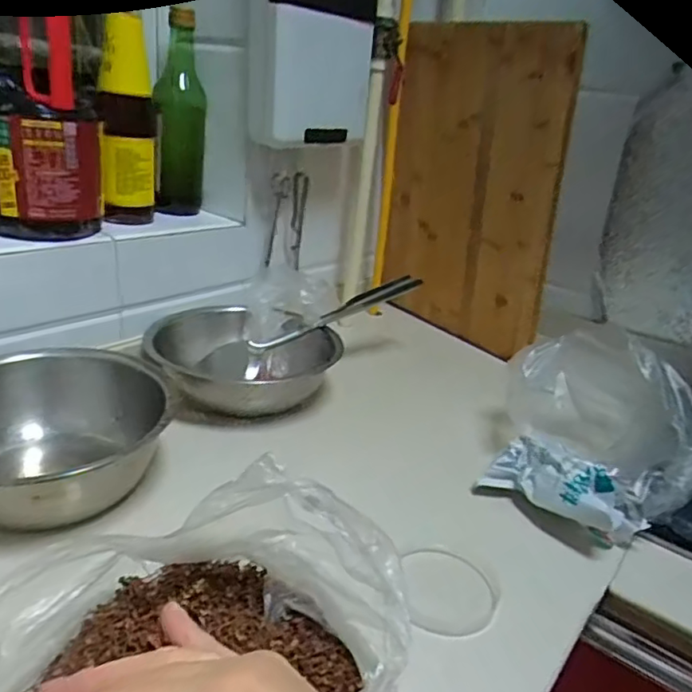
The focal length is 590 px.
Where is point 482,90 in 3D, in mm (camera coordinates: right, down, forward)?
(198, -369, 854)

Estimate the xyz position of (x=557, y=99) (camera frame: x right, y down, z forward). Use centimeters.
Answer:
(26.6, -31.1, 74.4)

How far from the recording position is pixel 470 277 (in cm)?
97.7

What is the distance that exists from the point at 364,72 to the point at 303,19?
13.2 cm

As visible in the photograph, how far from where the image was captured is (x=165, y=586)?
15.77 inches

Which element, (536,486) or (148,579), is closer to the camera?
(148,579)

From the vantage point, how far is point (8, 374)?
0.513 m

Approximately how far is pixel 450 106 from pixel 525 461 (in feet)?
1.953

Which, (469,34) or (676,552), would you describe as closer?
(676,552)

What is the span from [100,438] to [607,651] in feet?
1.663

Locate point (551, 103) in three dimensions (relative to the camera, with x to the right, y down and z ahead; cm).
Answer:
(26.2, -30.9, 75.2)

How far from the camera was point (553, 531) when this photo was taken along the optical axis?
1.754 feet

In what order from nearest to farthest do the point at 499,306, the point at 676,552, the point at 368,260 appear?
the point at 676,552
the point at 499,306
the point at 368,260

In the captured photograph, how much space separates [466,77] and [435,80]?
0.069 m

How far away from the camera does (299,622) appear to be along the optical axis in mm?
383

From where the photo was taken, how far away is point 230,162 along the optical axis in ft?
2.668

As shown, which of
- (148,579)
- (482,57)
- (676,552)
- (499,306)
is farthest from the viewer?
(499,306)

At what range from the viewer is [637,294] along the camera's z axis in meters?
0.979

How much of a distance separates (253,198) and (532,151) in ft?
1.261

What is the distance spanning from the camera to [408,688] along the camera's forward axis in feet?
2.333

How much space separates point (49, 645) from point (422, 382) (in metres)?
0.580

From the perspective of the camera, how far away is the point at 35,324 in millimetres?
660
